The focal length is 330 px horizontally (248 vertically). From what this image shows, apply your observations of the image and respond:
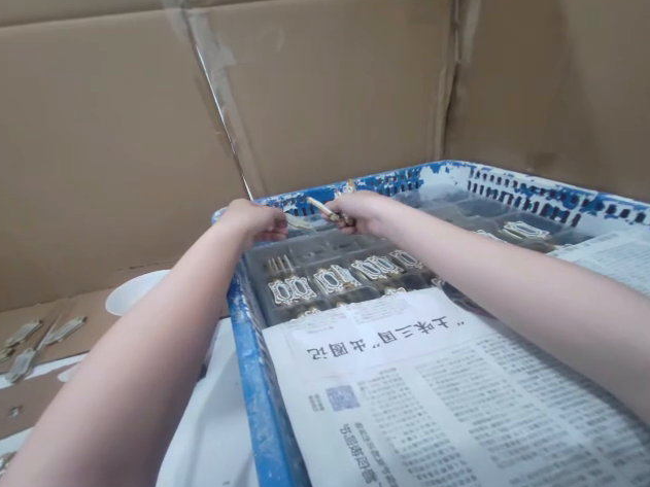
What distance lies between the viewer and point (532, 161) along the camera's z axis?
45.1 centimetres

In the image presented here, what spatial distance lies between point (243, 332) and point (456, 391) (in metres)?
0.148

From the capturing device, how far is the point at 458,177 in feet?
1.842

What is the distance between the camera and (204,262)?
0.241m

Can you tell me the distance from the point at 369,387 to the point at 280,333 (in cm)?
8.1

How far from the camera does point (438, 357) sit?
23.5 cm

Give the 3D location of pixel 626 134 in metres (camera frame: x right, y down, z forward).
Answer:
(0.293, -0.141, 0.343)

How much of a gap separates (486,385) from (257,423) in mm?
146

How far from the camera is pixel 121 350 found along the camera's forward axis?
16.3cm

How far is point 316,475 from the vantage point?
15.3 cm

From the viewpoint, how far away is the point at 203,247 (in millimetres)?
255

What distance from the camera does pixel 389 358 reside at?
0.766 feet

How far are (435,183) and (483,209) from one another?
0.106 meters

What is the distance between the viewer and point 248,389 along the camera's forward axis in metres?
0.184

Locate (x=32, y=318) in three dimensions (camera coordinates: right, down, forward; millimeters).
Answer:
(-459, 157, 475)

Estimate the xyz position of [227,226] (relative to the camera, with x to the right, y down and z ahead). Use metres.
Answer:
(-0.087, -0.020, 0.280)
